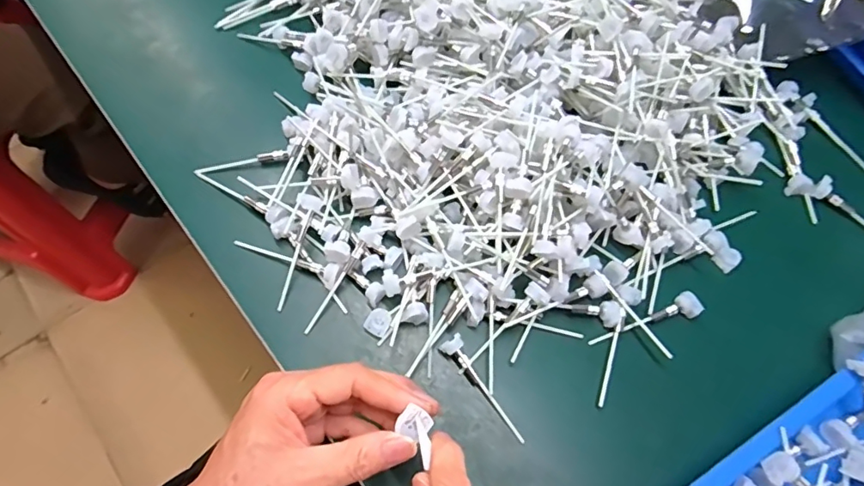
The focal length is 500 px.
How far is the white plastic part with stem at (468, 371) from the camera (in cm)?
34.2
